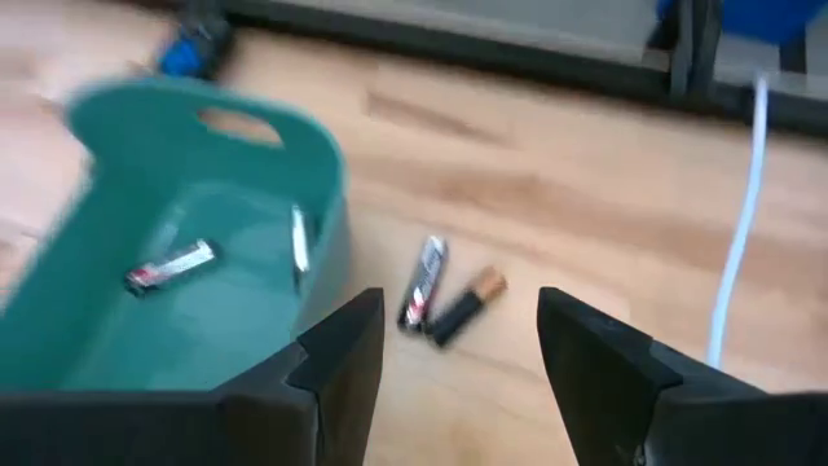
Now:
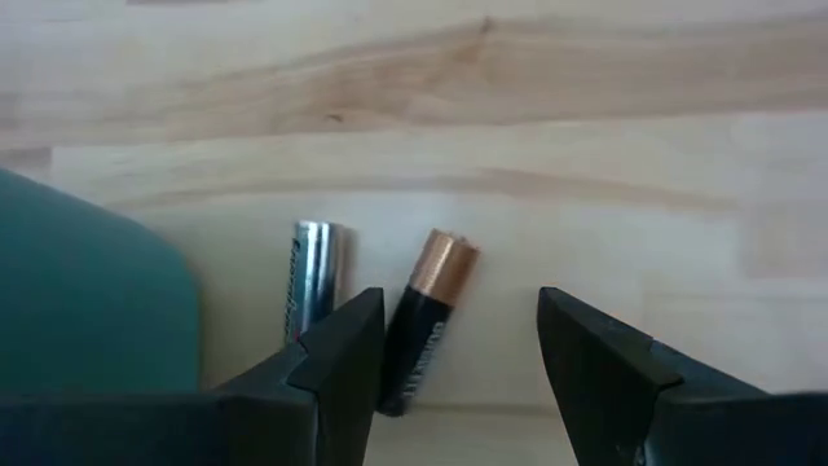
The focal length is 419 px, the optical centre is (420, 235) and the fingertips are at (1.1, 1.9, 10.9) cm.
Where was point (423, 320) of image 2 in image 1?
[470, 307]
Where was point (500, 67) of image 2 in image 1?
[536, 199]
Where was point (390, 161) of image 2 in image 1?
[475, 226]
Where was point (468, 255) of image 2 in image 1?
[503, 279]
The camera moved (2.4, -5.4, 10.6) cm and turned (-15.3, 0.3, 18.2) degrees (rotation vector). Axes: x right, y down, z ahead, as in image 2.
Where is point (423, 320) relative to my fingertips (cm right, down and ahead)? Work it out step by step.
Match in image 1: (470, 307)
Lens distortion: small
With the camera's turn undone = (470, 307) rotated by (15.3, -0.3, -18.2) degrees = (470, 177)
Shift in y = 177 - 320 = -143 px
Pixels from centre = 177 - 235 = -58 px
Depth = (focal length * move down - pixels from centre * move ahead) / shift = (419 * (-5.4) - (-58) * 10.6) / (-143) = (-2262.6 - (-614.8)) / (-143) = -1647.8 / (-143) = 11.5 cm
Right of the camera = (x - centre x) * depth / focal length = (423 - 420) * 11.5 / 419 = 0.1 cm
Down from the camera = (y - centre y) * depth / focal length = (320 - 235) * 11.5 / 419 = 2.3 cm
Offset = (right, down, depth) - fingertips = (0.1, 2.3, 11.5) - (1.1, 1.9, 10.9) = (-1.0, 0.4, 0.6) cm
Between the fingers? yes
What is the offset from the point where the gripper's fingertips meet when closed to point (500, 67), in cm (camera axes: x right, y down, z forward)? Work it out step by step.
Match in image 1: (536, 199)
Lens distortion: small
With the camera's turn undone = (536, 199) rotated by (15.3, -0.3, -18.2) degrees = (505, 45)
Shift in y = 45 - 67 = -22 px
Pixels from centre = 45 - 235 = -190 px
Depth = (focal length * move down - pixels from centre * move ahead) / shift = (419 * (-5.4) - (-190) * 10.6) / (-22) = (-2262.6 - (-2014)) / (-22) = -248.6 / (-22) = 11.3 cm
Right of the camera = (x - centre x) * depth / focal length = (500 - 420) * 11.3 / 419 = 2.2 cm
Down from the camera = (y - centre y) * depth / focal length = (67 - 235) * 11.3 / 419 = -4.5 cm
Offset = (right, down, depth) - fingertips = (2.2, -4.5, 11.3) - (1.1, 1.9, 10.9) = (1.1, -6.4, 0.4) cm
Between the fingers? no
